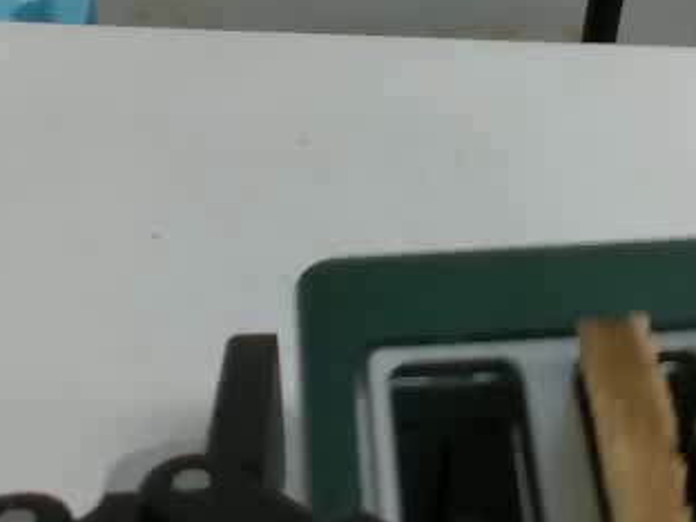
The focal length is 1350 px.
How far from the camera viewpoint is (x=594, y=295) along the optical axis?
36.2 cm

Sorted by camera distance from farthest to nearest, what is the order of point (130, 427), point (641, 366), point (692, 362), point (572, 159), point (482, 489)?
point (572, 159) > point (130, 427) > point (482, 489) > point (692, 362) > point (641, 366)

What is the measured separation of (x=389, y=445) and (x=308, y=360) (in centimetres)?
3.3

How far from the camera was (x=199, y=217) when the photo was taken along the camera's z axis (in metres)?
0.590

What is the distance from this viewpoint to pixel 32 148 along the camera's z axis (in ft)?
2.015

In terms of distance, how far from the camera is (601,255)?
0.370 meters

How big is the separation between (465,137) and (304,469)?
0.301 meters

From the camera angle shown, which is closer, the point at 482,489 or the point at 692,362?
the point at 692,362

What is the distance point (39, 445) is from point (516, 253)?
242 millimetres

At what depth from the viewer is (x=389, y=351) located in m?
0.353

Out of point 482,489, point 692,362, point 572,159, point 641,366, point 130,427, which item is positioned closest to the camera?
point 641,366

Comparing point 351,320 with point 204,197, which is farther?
point 204,197

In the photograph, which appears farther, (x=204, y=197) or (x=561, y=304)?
(x=204, y=197)

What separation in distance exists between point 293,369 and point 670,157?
19.9 centimetres

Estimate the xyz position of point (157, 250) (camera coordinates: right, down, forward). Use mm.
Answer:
(-82, -4, 581)

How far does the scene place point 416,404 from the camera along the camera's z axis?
363mm

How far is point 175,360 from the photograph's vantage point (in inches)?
21.66

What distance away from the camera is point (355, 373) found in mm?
352

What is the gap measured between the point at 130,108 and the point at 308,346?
0.980 ft

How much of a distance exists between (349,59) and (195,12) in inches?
24.16

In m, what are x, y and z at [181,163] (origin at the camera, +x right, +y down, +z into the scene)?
(-0.075, -0.044, 0.607)

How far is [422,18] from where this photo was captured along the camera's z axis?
1220mm

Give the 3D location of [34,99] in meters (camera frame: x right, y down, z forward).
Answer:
(-0.147, -0.076, 0.631)
